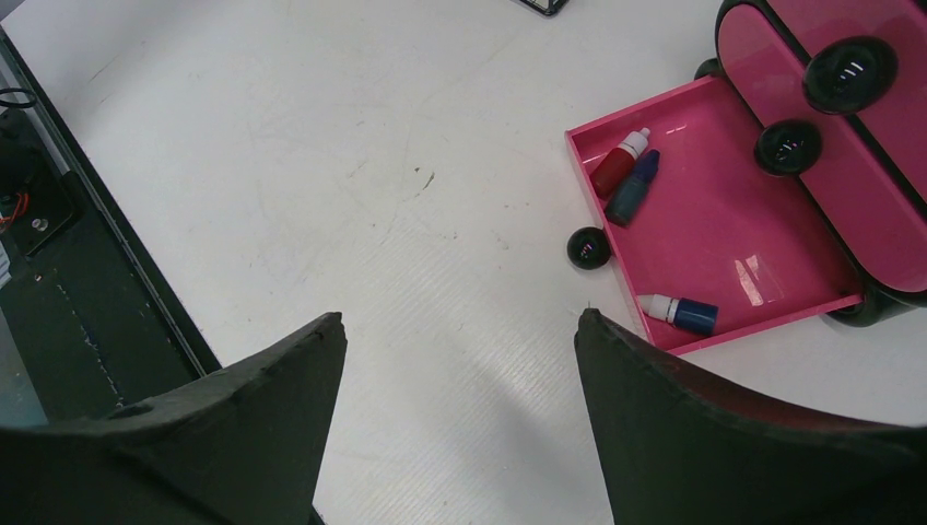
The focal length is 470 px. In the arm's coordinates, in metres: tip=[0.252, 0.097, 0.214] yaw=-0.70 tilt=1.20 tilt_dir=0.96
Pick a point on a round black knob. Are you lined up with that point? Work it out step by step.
Round black knob: at (851, 71)
Where the gripper would land if lowered vertically: (524, 375)
Error right in the image ≈ 0.152 m
Error up in the image ≈ 0.104 m
Image right, in the arm's axes = (cos(yaw), sin(yaw)) = (cos(-0.70), sin(-0.70)) = (0.765, -0.644)
Image up, in the arm's axes = (-sin(yaw), cos(yaw)) = (0.644, 0.765)
Move = error right * image right + error up * image up = 0.152 * (0.765, -0.644) + 0.104 * (0.644, 0.765) = (0.183, -0.018) m
Target = tip + move = (0.252, 0.097) + (0.183, -0.018) = (0.435, 0.079) m
Length of the move = sqrt(0.183^2 + (-0.018)^2) = 0.184 m
Lined up (within 0.02 m)? 0.184 >= 0.02, so no
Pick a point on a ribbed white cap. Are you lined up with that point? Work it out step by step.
Ribbed white cap: at (635, 142)
Where the gripper would land if lowered vertically: (524, 375)
Error right in the image ≈ 0.089 m
Error up in the image ≈ 0.161 m
Image right, in the arm's axes = (cos(yaw), sin(yaw)) = (cos(-0.70), sin(-0.70)) = (0.765, -0.644)
Image up, in the arm's axes = (-sin(yaw), cos(yaw)) = (0.644, 0.765)
Move = error right * image right + error up * image up = 0.089 * (0.765, -0.644) + 0.161 * (0.644, 0.765) = (0.172, 0.066) m
Target = tip + move = (0.252, 0.097) + (0.172, 0.066) = (0.424, 0.163) m
Length of the move = sqrt(0.172^2 + 0.066^2) = 0.184 m
Lined up (within 0.02 m)? 0.184 >= 0.02, so no
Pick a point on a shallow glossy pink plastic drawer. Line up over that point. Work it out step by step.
Shallow glossy pink plastic drawer: at (728, 245)
Where the gripper would land if lowered vertically: (524, 375)
Error right in the image ≈ 0.143 m
Error up in the image ≈ 0.084 m
Image right, in the arm's axes = (cos(yaw), sin(yaw)) = (cos(-0.70), sin(-0.70)) = (0.765, -0.644)
Image up, in the arm's axes = (-sin(yaw), cos(yaw)) = (0.644, 0.765)
Move = error right * image right + error up * image up = 0.143 * (0.765, -0.644) + 0.084 * (0.644, 0.765) = (0.163, -0.028) m
Target = tip + move = (0.252, 0.097) + (0.163, -0.028) = (0.415, 0.069) m
Length of the move = sqrt(0.163^2 + (-0.028)^2) = 0.165 m
Already lined up (within 0.02 m)? 0.165 >= 0.02, so no
